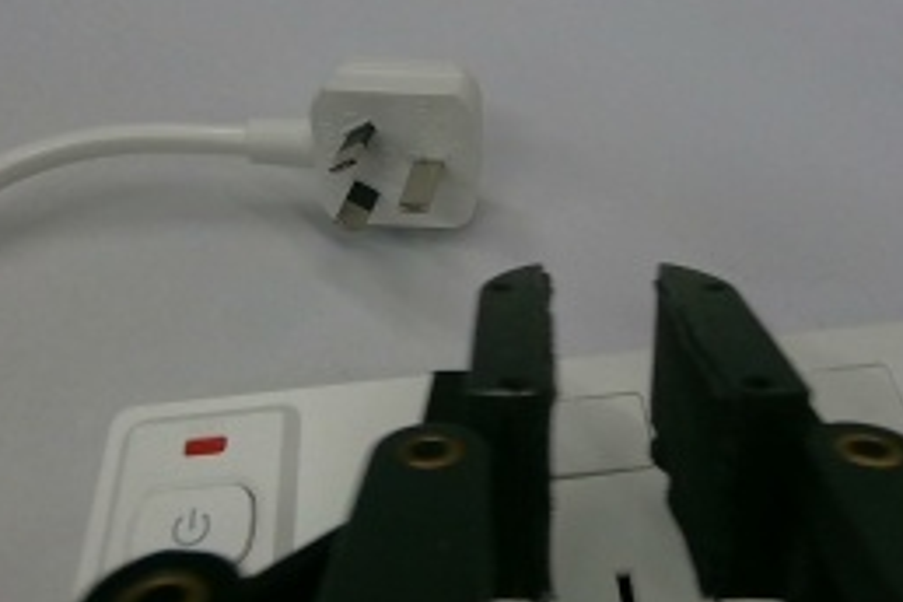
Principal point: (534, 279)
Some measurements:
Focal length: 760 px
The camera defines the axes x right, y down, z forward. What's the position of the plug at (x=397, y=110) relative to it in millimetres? [-29, -36, 163]
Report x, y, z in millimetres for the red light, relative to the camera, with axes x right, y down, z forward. [-54, 27, 125]
